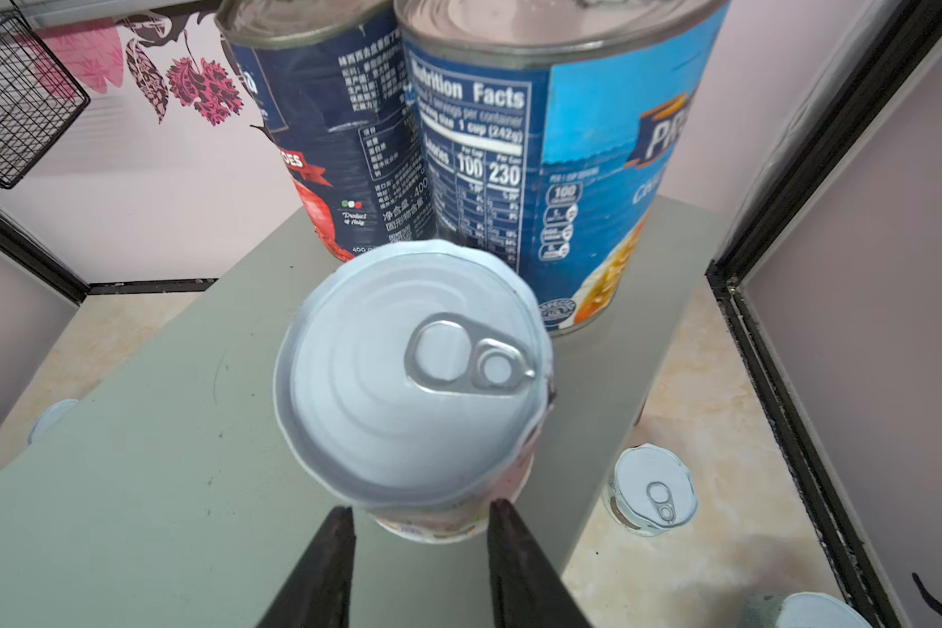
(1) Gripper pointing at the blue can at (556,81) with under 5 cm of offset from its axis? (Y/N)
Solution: N
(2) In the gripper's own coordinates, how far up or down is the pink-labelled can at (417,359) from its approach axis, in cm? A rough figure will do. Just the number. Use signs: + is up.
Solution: 3
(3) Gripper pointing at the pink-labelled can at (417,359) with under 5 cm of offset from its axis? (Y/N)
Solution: Y
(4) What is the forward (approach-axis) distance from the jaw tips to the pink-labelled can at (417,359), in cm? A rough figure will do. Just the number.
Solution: 2
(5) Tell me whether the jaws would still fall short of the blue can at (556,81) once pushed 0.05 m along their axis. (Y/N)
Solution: N
